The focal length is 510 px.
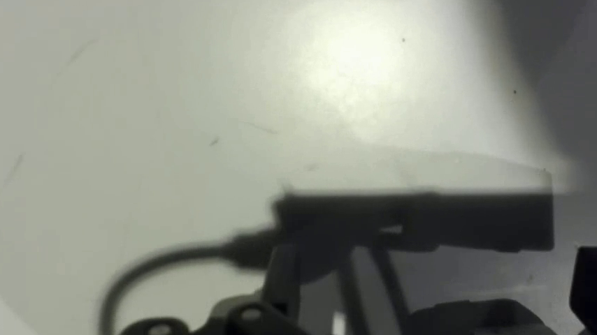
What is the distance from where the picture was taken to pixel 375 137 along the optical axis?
19.4cm

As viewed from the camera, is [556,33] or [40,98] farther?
[40,98]

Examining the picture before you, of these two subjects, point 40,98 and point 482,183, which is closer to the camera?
point 482,183

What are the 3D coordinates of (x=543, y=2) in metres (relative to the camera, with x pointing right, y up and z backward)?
(0.088, 0.059, -0.181)

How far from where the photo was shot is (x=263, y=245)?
20.2cm

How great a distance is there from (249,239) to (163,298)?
1.71 inches

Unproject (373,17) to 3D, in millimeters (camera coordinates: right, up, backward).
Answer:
(28, 56, -192)

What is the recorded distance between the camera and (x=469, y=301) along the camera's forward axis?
0.623 ft

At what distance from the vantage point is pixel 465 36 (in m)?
0.186

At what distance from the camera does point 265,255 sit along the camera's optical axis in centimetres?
20.2

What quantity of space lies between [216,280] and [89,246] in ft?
0.176

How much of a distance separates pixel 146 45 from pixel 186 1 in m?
0.023

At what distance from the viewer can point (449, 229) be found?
190 mm

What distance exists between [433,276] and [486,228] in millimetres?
27

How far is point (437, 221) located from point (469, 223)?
0.012 meters

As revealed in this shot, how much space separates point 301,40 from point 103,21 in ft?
0.256

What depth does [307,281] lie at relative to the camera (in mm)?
200

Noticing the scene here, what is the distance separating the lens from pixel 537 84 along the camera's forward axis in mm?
182

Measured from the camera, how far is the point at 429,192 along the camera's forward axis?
19.1 centimetres

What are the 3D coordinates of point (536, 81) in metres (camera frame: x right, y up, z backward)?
(0.087, 0.032, -0.182)
